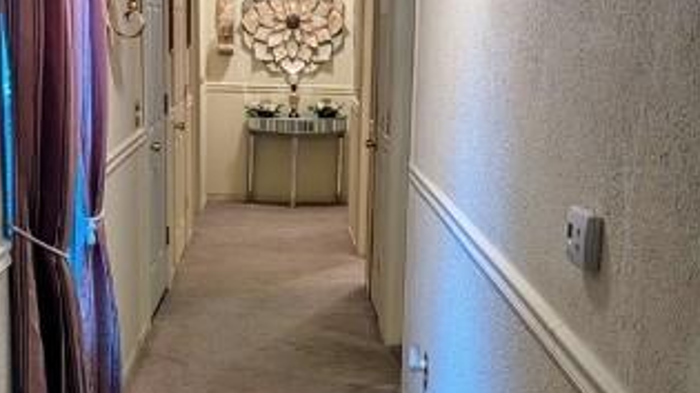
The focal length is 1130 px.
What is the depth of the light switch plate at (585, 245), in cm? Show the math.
Endpoints: (586, 208), (582, 272)
True size ≈ 9.7 cm
Size in pixels = sqrt((586 - 582)^2 + (272 - 208)^2) = 64 px
Depth = focal length * true size / size in pixels = 1130 * 9.7 / 64 = 171.3 cm
